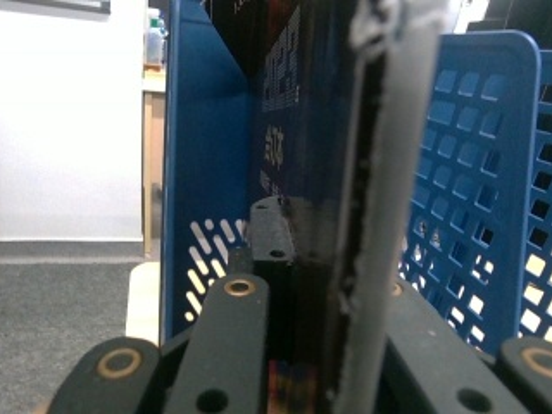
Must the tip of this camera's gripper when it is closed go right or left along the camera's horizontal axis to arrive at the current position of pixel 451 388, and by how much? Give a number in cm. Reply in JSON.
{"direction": "right", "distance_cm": 2.2}

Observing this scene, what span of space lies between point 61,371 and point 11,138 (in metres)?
0.810

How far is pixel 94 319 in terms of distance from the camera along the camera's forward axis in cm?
118.8

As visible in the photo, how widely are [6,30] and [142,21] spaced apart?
0.420m

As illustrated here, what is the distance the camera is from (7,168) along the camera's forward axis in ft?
4.179

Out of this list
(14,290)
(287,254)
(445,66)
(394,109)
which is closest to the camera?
(394,109)

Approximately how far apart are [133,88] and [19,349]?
905mm

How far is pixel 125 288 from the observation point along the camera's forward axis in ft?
4.470

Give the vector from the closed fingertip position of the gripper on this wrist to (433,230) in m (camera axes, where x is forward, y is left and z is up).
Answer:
(0.130, -0.097, -0.007)

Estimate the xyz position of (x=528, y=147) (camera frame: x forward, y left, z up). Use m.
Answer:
(0.183, -0.118, 0.028)

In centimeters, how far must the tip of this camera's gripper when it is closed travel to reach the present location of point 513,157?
14.1

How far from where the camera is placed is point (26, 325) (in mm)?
1116

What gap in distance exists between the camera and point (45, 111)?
1.238 metres

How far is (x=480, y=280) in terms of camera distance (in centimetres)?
20.9

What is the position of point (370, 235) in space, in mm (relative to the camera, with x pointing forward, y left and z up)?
(47, -11, -3)

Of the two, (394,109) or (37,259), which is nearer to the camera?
(394,109)

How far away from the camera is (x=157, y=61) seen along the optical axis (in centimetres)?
133.1

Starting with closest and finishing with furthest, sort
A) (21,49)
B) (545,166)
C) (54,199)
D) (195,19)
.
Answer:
(195,19) < (545,166) < (21,49) < (54,199)

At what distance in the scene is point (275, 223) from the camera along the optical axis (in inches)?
4.24

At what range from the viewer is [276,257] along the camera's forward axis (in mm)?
90

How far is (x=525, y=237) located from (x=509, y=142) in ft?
0.155

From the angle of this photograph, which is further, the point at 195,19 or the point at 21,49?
the point at 21,49

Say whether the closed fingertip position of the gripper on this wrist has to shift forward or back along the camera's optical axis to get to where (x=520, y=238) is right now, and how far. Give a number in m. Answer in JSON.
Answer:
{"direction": "forward", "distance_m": 0.071}

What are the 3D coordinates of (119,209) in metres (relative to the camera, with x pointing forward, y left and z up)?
(1.455, 0.626, -0.010)

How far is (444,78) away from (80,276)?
1.471 metres

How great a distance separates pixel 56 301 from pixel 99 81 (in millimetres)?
772

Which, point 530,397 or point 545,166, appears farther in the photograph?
point 545,166
